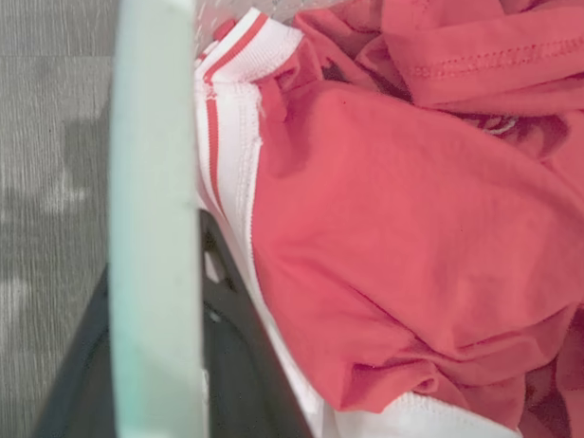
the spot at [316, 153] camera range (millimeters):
155
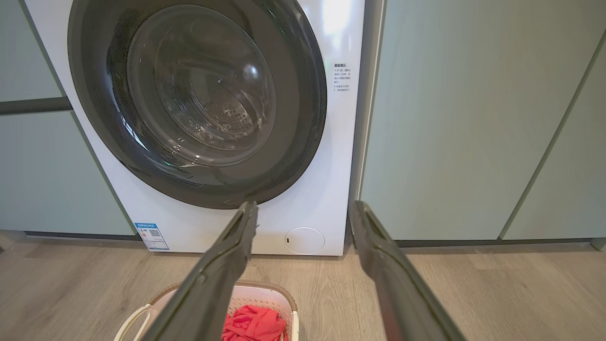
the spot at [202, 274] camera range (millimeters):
73
